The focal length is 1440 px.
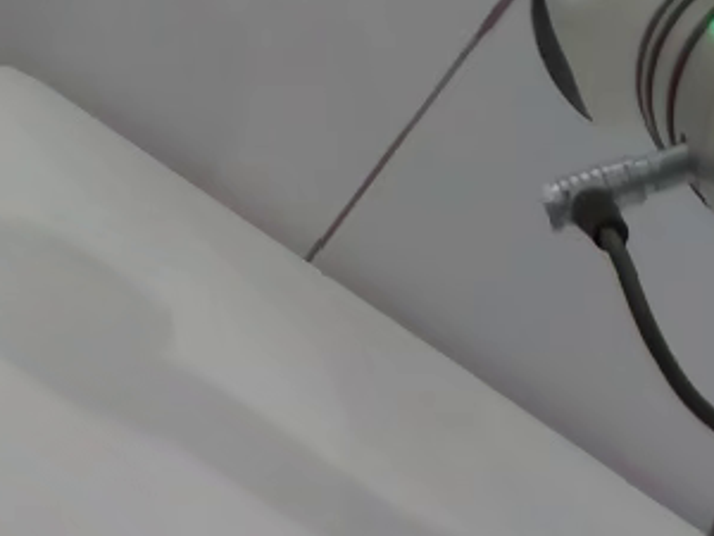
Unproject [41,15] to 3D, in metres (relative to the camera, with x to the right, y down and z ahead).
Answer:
(-0.151, -0.121, 0.684)

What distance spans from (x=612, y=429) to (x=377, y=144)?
0.668 ft

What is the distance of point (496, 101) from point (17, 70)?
0.23m

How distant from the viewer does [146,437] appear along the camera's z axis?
0.48 metres

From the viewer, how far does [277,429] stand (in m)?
0.55

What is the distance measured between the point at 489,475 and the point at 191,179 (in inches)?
8.13

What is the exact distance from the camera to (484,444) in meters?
0.69

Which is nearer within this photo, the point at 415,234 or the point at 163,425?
the point at 163,425

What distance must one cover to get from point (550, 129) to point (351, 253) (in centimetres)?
11.9

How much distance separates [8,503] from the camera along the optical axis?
1.328 ft

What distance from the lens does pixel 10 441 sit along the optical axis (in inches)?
16.89

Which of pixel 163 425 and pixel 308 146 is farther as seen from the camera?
pixel 308 146

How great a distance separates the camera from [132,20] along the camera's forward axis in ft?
2.25

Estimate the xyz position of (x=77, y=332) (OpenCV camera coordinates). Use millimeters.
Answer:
(-98, 23, 509)

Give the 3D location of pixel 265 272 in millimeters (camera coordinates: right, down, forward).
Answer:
(-43, 2, 676)

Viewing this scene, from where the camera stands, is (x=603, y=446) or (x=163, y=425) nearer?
(x=163, y=425)

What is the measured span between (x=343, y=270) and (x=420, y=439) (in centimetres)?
13.2

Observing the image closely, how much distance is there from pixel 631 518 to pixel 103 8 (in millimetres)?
366

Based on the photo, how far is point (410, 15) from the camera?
0.69m

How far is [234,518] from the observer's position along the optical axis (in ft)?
1.55

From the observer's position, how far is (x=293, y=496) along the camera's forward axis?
513 millimetres
